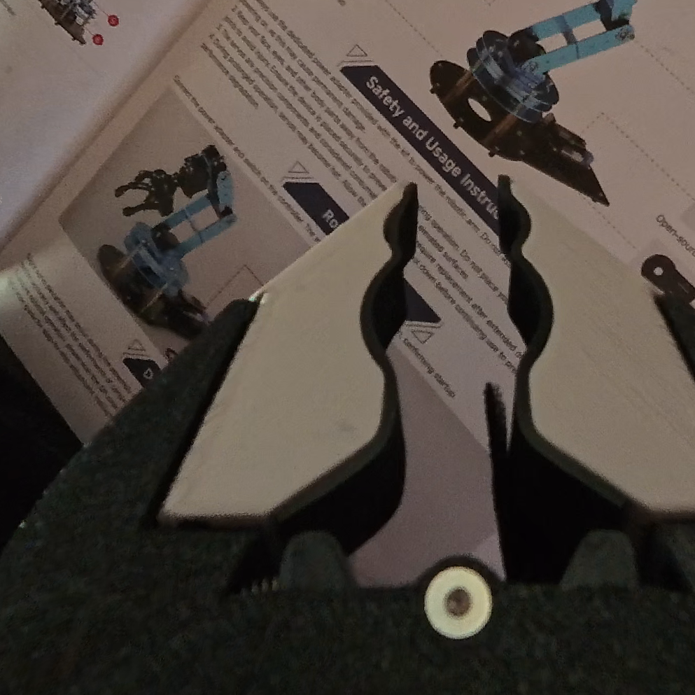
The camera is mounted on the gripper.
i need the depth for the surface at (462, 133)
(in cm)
16.3

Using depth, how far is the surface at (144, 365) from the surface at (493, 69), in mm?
160

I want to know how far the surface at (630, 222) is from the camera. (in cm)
14.5

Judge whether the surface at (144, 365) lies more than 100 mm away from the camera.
Yes

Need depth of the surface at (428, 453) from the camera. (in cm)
18.4

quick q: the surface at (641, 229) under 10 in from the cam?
Yes

